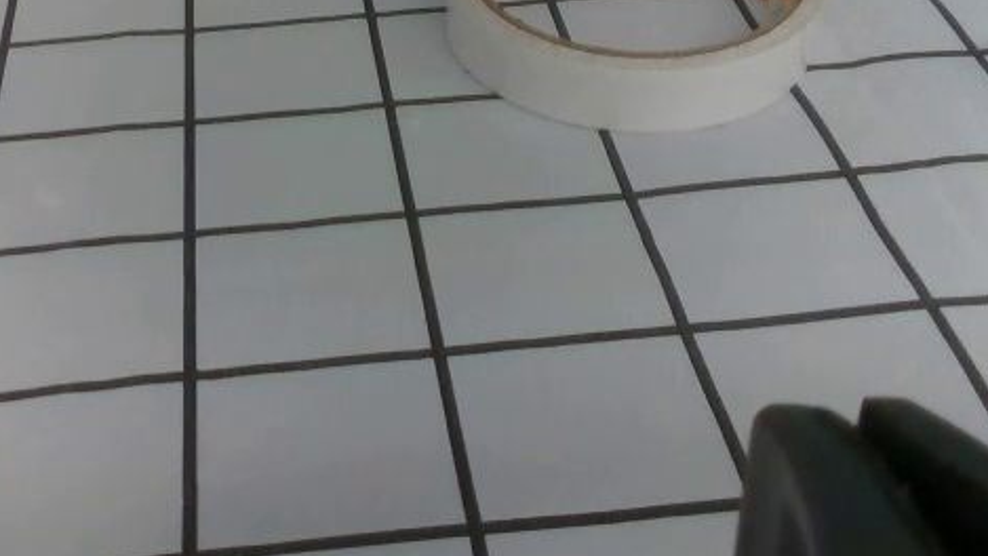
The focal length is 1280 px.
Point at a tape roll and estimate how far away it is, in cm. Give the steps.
Pixel: (574, 83)
Edge pixels: (447, 6), (820, 6)
Apparent span = 820 - 447 = 373 px
True span ≈ 9.2 cm
Distance from the camera = focal length × true span / apparent span = 1280 × 9.2 / 373 = 31.6 cm
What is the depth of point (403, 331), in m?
0.264
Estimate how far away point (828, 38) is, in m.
0.340
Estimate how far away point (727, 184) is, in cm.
29.6
